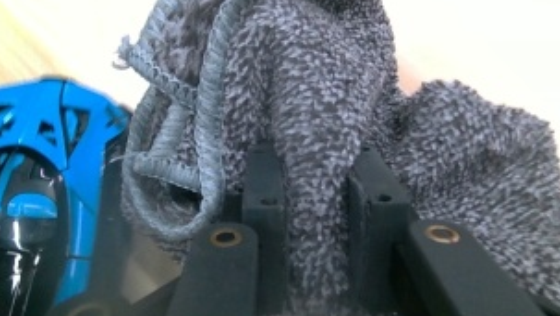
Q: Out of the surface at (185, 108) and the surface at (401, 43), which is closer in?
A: The surface at (185, 108)
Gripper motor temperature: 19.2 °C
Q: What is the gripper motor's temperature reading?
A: 19.2 °C
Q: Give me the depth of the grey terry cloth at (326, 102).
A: 82 mm
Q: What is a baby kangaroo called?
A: A joey
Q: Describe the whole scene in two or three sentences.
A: A grey, fluffy cloth with a stitched edge is bunched up between the two dark fingers of a gripper. To the left is a bright blue and black object, partly out of view. The background is pale and blurry.
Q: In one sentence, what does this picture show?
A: It shows a close-up of a black two-fingered gripper with a grey fuzzy cloth between its fingers, next to a blue and black object.
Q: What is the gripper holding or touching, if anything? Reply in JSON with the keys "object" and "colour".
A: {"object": "cloth", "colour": "grey"}
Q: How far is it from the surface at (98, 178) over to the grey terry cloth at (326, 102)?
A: 72 mm
